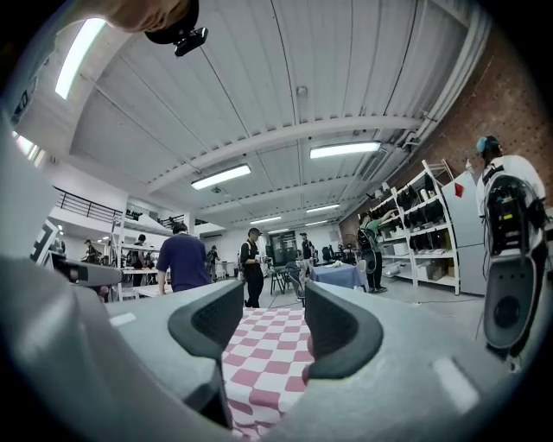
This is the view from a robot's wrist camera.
Input: Checking: how far is the spot at pixel (172, 183) from my camera right now?
Output: 2.45 metres.
Input: Distance of the spot at pixel (341, 166) from the lens?
Output: 2.78 metres.
Input: If you measured straight from the spot at pixel (172, 183) to the spot at pixel (341, 166) with a ruler, what would you get?
Output: 3.94 metres.
Input: Please tell me the depth of the spot at pixel (353, 201) as seen from the camera.
Output: 4.25 metres.
Input: how far apart the spot at pixel (326, 128) and the spot at pixel (259, 207)
Output: 3.09 metres.
Input: The spot at pixel (314, 176) is how far from the spot at pixel (178, 190)?
Output: 3.38 metres.
Input: Guess how far the spot at pixel (314, 176) is from the lens.
Output: 3.11 metres.
Input: Give me the depth of the spot at pixel (178, 190).
Output: 2.73 metres.
